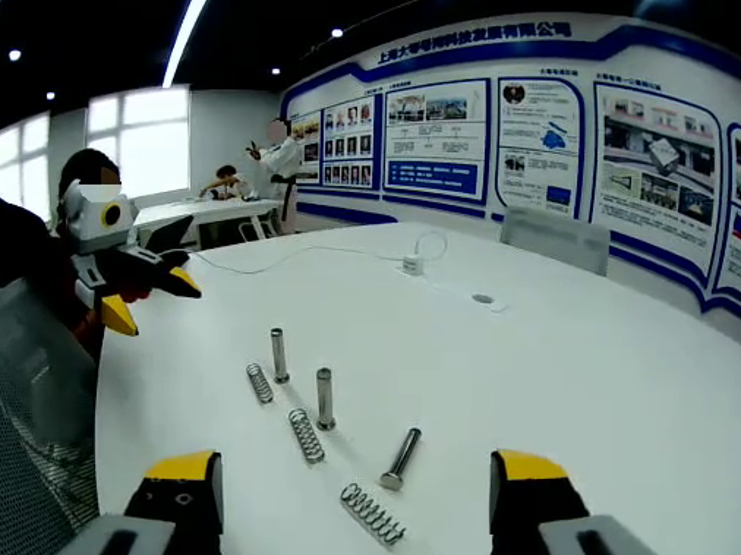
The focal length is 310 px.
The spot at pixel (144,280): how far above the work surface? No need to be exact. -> Approximately 11 cm
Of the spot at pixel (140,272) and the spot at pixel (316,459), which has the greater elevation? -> The spot at pixel (140,272)
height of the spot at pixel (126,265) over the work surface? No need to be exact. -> Approximately 13 cm
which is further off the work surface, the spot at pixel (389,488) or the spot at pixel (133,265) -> The spot at pixel (133,265)
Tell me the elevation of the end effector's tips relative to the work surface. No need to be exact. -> Approximately 9 cm
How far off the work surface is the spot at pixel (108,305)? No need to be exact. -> Approximately 11 cm
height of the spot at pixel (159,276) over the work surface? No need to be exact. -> Approximately 11 cm
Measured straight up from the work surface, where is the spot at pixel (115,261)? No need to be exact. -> Approximately 13 cm
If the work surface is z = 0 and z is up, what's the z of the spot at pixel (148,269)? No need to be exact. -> Approximately 12 cm
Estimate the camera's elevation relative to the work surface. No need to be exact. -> Approximately 20 cm
